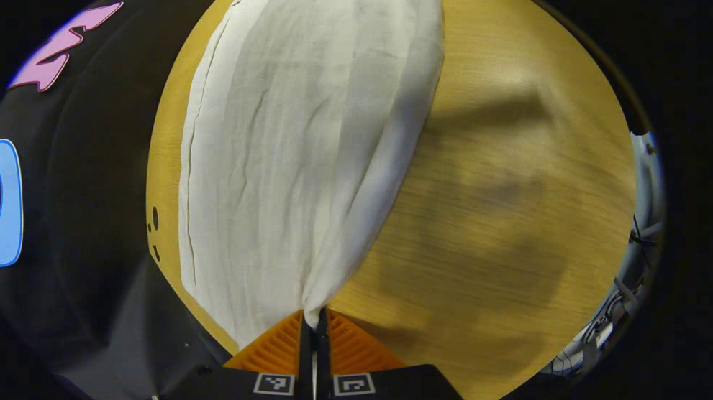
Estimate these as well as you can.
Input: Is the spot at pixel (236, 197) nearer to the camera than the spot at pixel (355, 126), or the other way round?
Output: spot at pixel (355, 126)
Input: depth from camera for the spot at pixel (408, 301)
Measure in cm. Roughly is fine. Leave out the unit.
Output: 10
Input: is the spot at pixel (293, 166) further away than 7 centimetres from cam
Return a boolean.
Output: True
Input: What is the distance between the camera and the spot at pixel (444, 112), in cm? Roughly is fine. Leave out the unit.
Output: 9
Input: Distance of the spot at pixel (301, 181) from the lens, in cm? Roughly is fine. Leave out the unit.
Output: 13
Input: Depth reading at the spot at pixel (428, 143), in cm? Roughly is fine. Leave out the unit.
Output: 10
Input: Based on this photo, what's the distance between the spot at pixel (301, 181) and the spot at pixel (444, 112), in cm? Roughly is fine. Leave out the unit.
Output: 9
